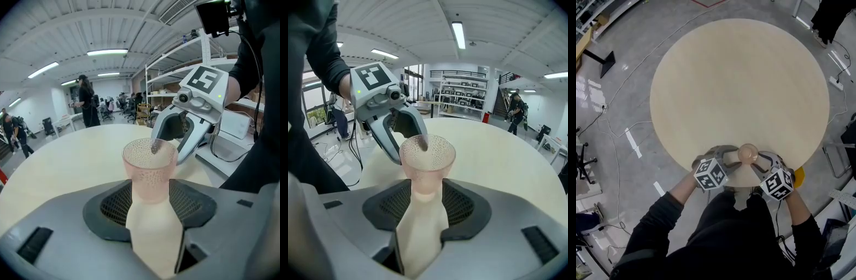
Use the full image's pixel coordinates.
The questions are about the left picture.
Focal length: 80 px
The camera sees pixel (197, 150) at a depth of 117.3 centimeters.
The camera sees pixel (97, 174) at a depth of 24.2 centimeters.
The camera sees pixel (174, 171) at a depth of 22.0 centimeters.
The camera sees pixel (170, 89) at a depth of 221.6 centimeters.
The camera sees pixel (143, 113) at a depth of 278.6 centimeters.
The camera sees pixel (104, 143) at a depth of 42.4 centimeters.
